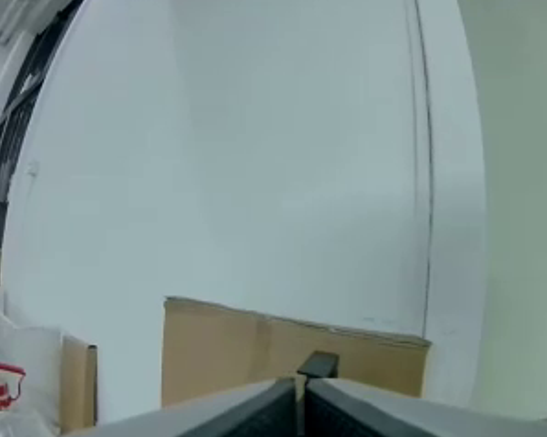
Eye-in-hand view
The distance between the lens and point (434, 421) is 2.3 inches.
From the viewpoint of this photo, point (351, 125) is 22.6 inches away.
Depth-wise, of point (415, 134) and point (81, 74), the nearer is point (415, 134).
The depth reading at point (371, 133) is 21.7 inches.
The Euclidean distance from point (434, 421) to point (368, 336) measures 16.7 inches.
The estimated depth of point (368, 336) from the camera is 17.2 inches.
